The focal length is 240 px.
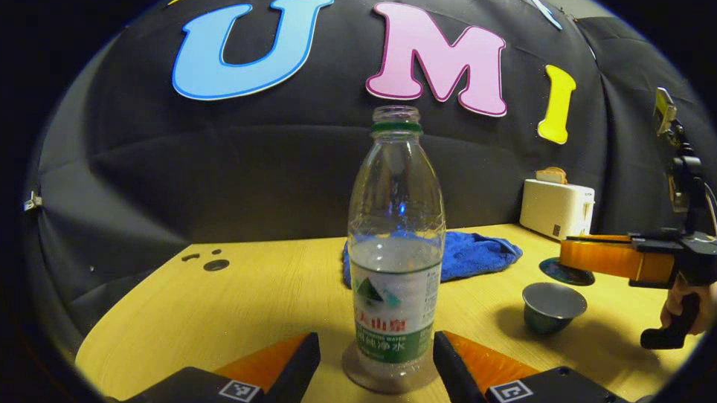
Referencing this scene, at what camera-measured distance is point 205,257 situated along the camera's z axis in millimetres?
405

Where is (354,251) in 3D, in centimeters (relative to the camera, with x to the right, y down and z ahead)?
(-0.3, 3.3, 13.8)

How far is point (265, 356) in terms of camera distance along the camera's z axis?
9.7cm

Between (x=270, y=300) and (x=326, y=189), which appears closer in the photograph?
(x=270, y=300)

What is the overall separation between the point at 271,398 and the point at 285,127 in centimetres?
43.4

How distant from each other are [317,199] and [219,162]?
22.0 cm

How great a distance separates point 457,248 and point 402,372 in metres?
0.294

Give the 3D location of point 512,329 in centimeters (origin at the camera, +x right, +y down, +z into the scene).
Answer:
(16.8, 15.5, 18.7)

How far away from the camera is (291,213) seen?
0.482 m

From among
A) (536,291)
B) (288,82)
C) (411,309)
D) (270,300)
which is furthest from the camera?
(288,82)

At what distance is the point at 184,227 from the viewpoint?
17.36 inches

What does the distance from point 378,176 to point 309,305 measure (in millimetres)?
226

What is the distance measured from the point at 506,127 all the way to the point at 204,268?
2.443ft

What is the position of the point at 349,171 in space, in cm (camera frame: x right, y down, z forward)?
(-1.7, -6.7, 46.9)

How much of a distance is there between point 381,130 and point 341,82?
1.108ft

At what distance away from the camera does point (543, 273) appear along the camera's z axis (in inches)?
11.94

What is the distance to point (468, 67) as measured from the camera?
1.352 ft

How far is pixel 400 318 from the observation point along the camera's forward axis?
0.422 feet

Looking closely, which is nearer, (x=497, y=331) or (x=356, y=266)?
(x=356, y=266)

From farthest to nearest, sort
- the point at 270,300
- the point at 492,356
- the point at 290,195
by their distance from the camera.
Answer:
the point at 290,195 > the point at 270,300 > the point at 492,356

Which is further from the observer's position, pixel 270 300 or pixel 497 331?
pixel 270 300

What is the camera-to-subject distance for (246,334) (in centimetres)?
20.0

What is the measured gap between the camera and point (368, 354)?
0.472 ft
